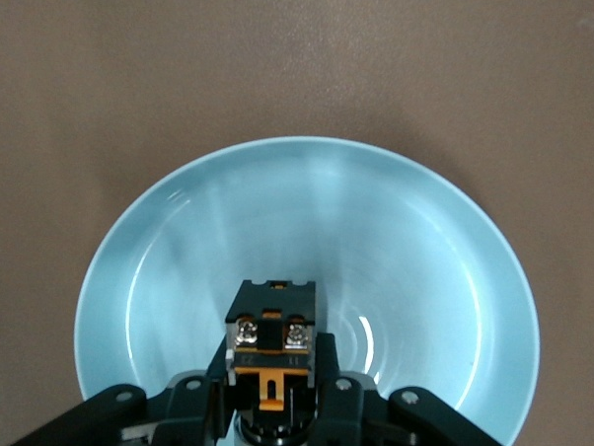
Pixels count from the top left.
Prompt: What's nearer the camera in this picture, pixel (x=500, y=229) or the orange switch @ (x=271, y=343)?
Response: The orange switch @ (x=271, y=343).

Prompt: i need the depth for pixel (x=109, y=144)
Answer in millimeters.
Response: 160 mm.

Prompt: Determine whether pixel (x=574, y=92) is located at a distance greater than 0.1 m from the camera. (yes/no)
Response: Yes.

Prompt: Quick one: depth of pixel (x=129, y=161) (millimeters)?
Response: 161 mm.

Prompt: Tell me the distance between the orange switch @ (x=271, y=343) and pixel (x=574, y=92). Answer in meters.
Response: 0.151 m.

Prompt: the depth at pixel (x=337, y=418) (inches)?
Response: 3.7 in.

